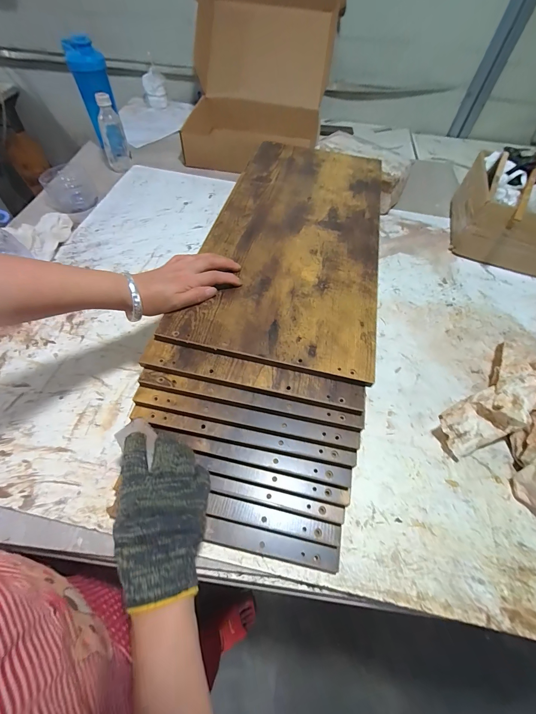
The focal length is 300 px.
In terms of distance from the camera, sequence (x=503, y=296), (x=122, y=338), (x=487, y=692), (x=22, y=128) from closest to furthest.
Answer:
(x=122, y=338)
(x=503, y=296)
(x=487, y=692)
(x=22, y=128)

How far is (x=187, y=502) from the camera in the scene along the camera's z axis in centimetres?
29.3

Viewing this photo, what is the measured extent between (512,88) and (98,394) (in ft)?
4.802

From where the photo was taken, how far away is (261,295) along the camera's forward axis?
42.3 centimetres

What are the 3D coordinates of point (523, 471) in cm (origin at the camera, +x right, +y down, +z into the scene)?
(34.0, 15.2, 40.1)

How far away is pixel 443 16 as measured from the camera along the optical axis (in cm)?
109.0

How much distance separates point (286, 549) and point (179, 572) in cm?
13.0

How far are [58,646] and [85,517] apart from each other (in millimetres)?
172

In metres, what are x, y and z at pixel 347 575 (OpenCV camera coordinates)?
(0.092, 0.253, 0.350)

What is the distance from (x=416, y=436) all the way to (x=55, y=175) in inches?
37.49

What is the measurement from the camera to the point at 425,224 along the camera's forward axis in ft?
2.503

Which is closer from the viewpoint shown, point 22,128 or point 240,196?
point 240,196

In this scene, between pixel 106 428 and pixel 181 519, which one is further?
pixel 106 428

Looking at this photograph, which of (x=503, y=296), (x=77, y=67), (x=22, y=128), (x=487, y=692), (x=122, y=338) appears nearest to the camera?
(x=122, y=338)

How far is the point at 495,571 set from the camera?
0.362 metres

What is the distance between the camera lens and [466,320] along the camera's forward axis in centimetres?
59.1

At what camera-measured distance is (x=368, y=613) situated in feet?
3.307

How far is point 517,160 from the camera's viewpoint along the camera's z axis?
677mm

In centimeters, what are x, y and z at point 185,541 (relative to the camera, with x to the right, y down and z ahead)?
(-7.8, 17.6, 28.9)

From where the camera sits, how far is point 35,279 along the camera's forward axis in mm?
296

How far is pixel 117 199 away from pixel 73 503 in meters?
0.687

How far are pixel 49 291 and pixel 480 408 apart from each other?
0.566 meters

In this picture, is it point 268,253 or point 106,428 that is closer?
point 106,428
